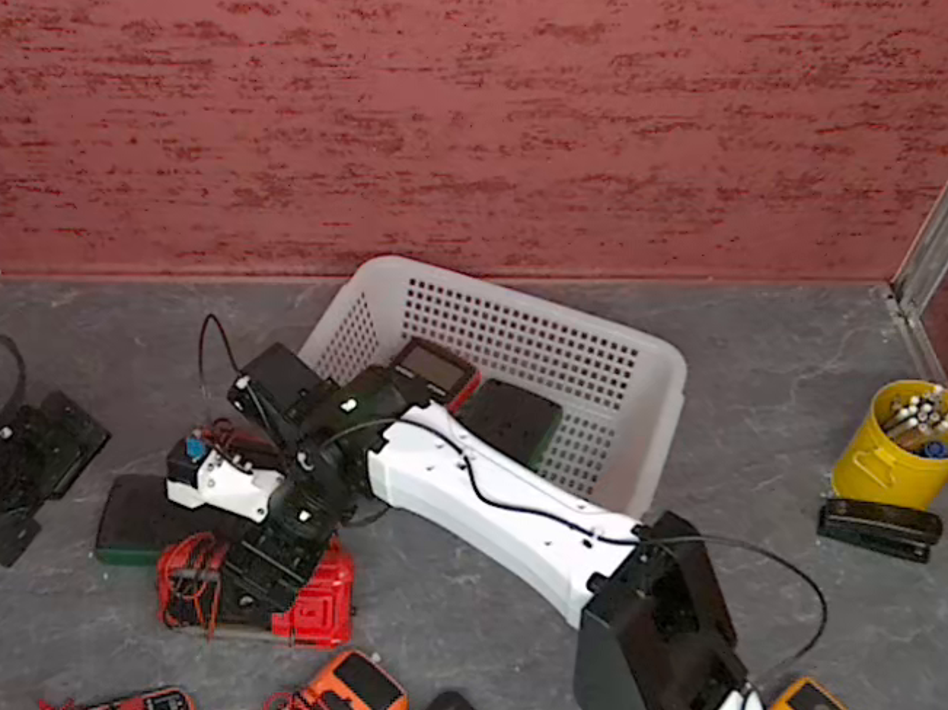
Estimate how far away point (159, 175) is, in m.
1.15
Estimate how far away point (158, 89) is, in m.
1.06
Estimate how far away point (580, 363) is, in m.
1.09
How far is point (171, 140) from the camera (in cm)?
111.6
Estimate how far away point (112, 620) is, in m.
0.97
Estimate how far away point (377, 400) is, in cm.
72.0
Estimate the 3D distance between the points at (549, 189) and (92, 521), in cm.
60.2
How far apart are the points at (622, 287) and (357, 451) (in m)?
0.65
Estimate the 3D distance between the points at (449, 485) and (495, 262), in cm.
62.6
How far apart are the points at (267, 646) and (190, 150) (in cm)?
52.8
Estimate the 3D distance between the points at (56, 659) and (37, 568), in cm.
9.6
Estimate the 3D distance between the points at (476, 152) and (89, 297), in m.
0.47
